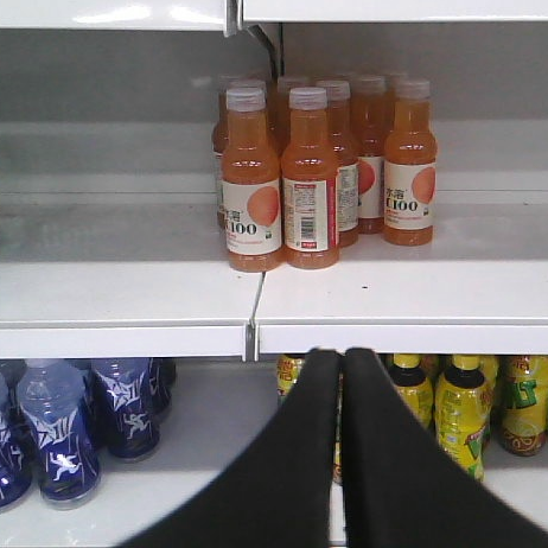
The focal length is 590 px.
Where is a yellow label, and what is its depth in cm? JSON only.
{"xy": [463, 408], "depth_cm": 68.0}
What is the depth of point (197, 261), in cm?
68.9
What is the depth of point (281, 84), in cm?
67.5
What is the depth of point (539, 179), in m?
0.866
